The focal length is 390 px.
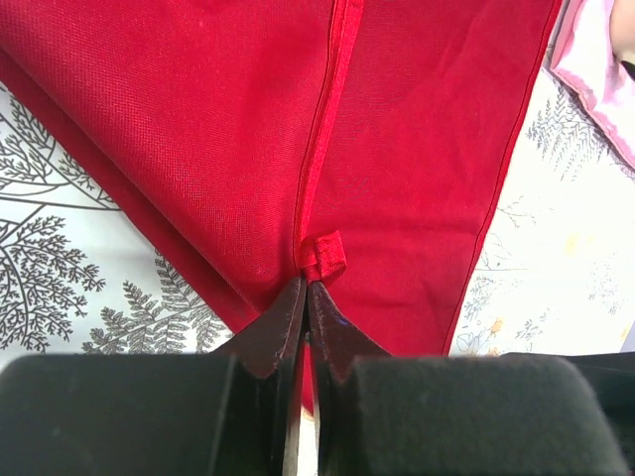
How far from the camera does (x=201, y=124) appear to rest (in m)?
0.135

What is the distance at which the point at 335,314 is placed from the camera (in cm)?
10.4

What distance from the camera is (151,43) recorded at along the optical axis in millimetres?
118

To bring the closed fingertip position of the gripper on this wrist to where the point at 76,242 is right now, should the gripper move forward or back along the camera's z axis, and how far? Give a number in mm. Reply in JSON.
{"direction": "back", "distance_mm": 21}

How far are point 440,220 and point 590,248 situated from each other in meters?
0.274

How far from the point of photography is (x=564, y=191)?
324 mm

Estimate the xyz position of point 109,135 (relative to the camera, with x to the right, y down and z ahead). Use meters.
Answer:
(-0.062, -0.033, 0.119)

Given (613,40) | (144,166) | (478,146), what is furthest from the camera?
(613,40)

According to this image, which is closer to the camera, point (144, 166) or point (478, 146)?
point (144, 166)

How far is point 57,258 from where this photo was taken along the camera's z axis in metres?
0.126

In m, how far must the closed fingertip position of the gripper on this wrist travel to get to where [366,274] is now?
0.071

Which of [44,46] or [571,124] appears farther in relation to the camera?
[571,124]

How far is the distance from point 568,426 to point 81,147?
135 mm

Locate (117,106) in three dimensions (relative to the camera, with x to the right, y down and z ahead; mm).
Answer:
(-58, -41, 117)

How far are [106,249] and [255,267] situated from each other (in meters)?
0.054

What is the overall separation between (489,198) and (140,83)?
0.221 m

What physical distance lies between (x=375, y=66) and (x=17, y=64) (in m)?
0.132

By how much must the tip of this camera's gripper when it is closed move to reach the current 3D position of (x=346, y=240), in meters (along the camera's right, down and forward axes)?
(0.020, -0.019, 0.046)

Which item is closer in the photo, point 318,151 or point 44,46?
point 44,46

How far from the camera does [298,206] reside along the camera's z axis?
170 millimetres

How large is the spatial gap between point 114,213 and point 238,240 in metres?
0.045

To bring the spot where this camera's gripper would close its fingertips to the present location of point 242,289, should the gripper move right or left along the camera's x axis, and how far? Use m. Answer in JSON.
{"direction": "left", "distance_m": 0.026}

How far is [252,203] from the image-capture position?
154 mm

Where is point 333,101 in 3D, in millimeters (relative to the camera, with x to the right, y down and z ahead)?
(10, -60, 166)

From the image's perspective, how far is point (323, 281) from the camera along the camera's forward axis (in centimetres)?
15.7

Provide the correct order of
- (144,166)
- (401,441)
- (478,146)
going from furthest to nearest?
(478,146), (144,166), (401,441)

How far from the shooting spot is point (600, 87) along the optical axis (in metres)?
0.268
